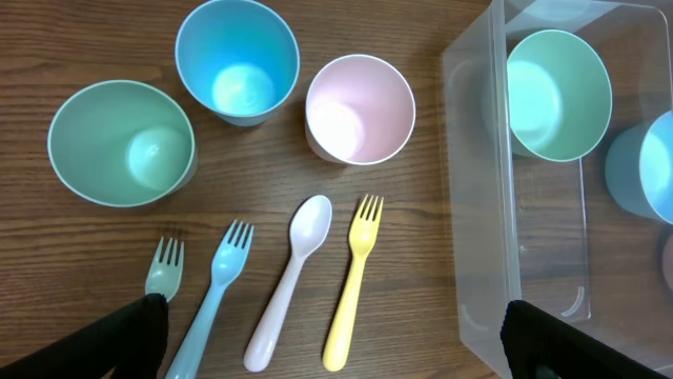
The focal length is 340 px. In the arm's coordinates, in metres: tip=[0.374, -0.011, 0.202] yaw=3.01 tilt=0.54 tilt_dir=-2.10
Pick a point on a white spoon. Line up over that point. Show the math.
White spoon: at (311, 221)
Going straight down, the gripper lands at: (283, 237)
Offset right in the image ≈ 0.023 m
Offset up in the image ≈ 0.013 m
Image right, in the arm's axes = (cos(yaw), sin(yaw)) = (cos(3.01), sin(3.01)) = (-0.991, 0.131)
Image up, in the arm's axes = (-sin(yaw), cos(yaw)) = (-0.131, -0.991)
Move = offset right · image right + offset up · image up = 0.023 · (-0.991, 0.131) + 0.013 · (-0.131, -0.991) = (-0.024, -0.010) m
New position = tip + move = (0.374, -0.011) + (-0.024, -0.010) = (0.350, -0.021) m
Length of the move = √((-0.024)² + (-0.010)²) = 0.026 m
Lined up before moving (within 0.02 m)? 0.026 ≥ 0.02, so no
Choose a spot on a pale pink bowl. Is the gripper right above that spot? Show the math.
Pale pink bowl: at (361, 105)
Going straight down, the gripper lands at: (283, 237)
Offset right in the image ≈ 0.064 m
Offset up in the image ≈ 0.114 m
Image right, in the arm's axes = (cos(yaw), sin(yaw)) = (cos(3.01), sin(3.01)) = (-0.991, 0.131)
Image up, in the arm's axes = (-sin(yaw), cos(yaw)) = (-0.131, -0.991)
Move = offset right · image right + offset up · image up = 0.064 · (-0.991, 0.131) + 0.114 · (-0.131, -0.991) = (-0.078, -0.105) m
New position = tip + move = (0.374, -0.011) + (-0.078, -0.105) = (0.296, -0.116) m
Length of the move = √((-0.078)² + (-0.105)²) = 0.131 m
Lined up (within 0.02 m)? 0.131 ≥ 0.02, so no
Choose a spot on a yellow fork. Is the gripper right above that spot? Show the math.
Yellow fork: at (368, 216)
Going straight down, the gripper lands at: (283, 237)
Offset right in the image ≈ 0.078 m
Offset up in the image ≈ 0.017 m
Image right, in the arm's axes = (cos(yaw), sin(yaw)) = (cos(3.01), sin(3.01)) = (-0.991, 0.131)
Image up, in the arm's axes = (-sin(yaw), cos(yaw)) = (-0.131, -0.991)
Move = offset right · image right + offset up · image up = 0.078 · (-0.991, 0.131) + 0.017 · (-0.131, -0.991) = (-0.080, -0.007) m
New position = tip + move = (0.374, -0.011) + (-0.080, -0.007) = (0.294, -0.018) m
Length of the move = √((-0.080)² + (-0.007)²) = 0.080 m
Lined up (within 0.02 m)? 0.080 ≥ 0.02, so no
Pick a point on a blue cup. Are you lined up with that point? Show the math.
Blue cup: at (237, 48)
Going straight down, the gripper lands at: (283, 237)
Offset right in the image ≈ -0.040 m
Offset up in the image ≈ 0.151 m
Image right, in the arm's axes = (cos(yaw), sin(yaw)) = (cos(3.01), sin(3.01)) = (-0.991, 0.131)
Image up, in the arm's axes = (-sin(yaw), cos(yaw)) = (-0.131, -0.991)
Move = offset right · image right + offset up · image up = -0.040 · (-0.991, 0.131) + 0.151 · (-0.131, -0.991) = (0.020, -0.155) m
New position = tip + move = (0.374, -0.011) + (0.020, -0.155) = (0.394, -0.166) m
Length of the move = √(0.020² + (-0.155)²) = 0.156 m
Lined up (within 0.02 m)? 0.156 ≥ 0.02, so no
